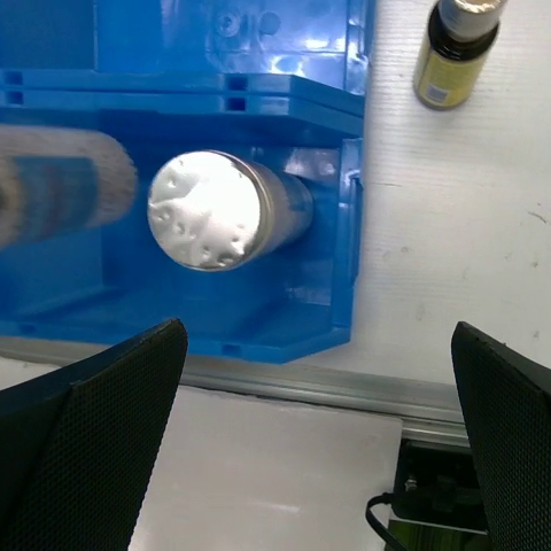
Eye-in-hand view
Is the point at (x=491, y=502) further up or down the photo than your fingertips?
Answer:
In the photo, the point at (x=491, y=502) appears further down.
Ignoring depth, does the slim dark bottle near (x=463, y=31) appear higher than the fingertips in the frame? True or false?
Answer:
True.
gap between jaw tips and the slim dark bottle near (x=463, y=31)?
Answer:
roughly 15.9cm
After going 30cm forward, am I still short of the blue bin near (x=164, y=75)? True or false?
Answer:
false
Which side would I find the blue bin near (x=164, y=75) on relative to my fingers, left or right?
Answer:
That's left.
